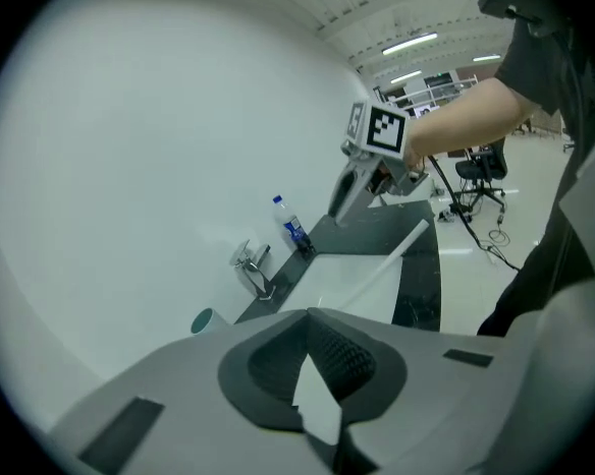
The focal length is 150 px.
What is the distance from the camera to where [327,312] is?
9.5 cm

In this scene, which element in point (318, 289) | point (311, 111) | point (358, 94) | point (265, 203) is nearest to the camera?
point (318, 289)

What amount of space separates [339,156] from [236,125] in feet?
2.795

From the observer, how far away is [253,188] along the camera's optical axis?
0.579 meters

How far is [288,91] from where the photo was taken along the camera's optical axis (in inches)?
29.08

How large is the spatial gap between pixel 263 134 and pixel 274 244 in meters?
0.502

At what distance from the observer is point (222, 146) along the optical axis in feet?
1.606

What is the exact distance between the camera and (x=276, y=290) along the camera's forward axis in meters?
0.546

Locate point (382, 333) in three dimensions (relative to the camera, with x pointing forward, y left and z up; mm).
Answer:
(63, -42, -49)

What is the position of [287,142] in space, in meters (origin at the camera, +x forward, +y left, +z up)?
(0.721, 0.056, 0.491)

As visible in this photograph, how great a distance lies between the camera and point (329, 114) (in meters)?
1.064

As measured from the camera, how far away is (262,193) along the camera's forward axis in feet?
1.995

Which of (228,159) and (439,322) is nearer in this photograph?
(439,322)

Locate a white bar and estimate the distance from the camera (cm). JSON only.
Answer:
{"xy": [410, 239], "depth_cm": 41.3}

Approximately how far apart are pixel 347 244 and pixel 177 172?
0.644 metres

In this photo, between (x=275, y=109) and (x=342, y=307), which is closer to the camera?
(x=342, y=307)

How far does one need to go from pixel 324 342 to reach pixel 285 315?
0.097ft

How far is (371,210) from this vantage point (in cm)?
71.7
